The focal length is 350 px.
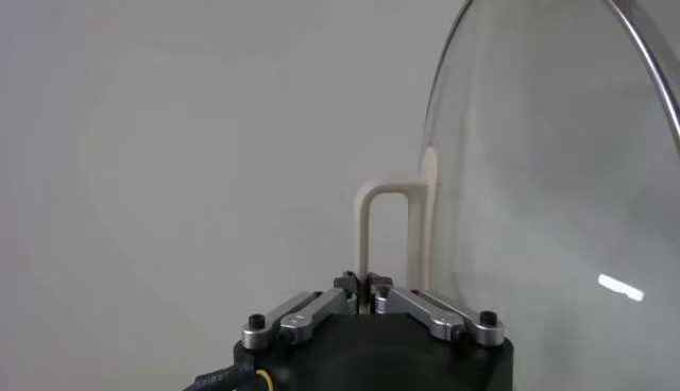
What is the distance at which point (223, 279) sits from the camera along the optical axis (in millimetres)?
568

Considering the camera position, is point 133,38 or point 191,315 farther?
point 191,315

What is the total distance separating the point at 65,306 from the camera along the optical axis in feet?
1.892

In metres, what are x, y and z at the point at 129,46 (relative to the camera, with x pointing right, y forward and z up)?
(-0.318, 0.524, 0.234)

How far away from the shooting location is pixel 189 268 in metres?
0.566

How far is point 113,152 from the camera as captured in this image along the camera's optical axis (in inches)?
21.74

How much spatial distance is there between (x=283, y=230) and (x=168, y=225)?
185mm

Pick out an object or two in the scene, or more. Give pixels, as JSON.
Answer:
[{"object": "glass", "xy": [554, 190]}]

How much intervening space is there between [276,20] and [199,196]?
28.9 centimetres

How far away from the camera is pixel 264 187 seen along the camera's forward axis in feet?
1.796

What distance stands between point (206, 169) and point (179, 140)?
0.204 ft

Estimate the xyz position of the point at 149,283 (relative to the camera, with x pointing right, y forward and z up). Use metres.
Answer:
(-0.313, 0.570, -0.134)

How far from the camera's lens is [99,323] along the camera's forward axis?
0.580 metres

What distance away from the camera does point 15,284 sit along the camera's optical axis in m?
0.571

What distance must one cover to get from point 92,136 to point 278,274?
1.204ft

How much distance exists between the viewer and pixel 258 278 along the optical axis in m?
0.566
